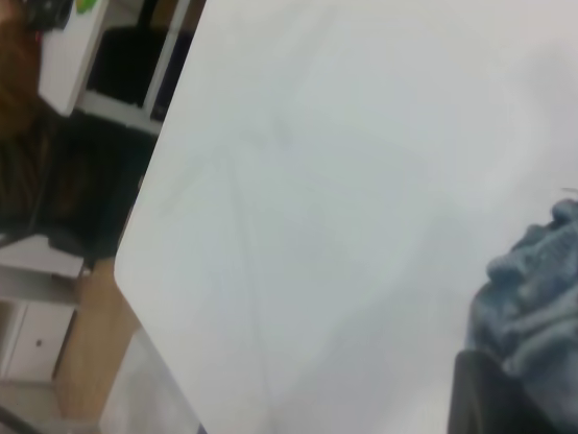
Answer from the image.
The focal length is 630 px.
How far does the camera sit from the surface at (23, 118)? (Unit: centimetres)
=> 172.1 cm
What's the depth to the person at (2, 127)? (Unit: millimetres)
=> 1709 mm
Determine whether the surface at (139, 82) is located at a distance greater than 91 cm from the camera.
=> yep
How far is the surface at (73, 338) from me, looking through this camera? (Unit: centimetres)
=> 304.6 cm
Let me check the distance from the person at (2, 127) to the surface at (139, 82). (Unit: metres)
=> 0.389 m
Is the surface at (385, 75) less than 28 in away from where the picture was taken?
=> yep
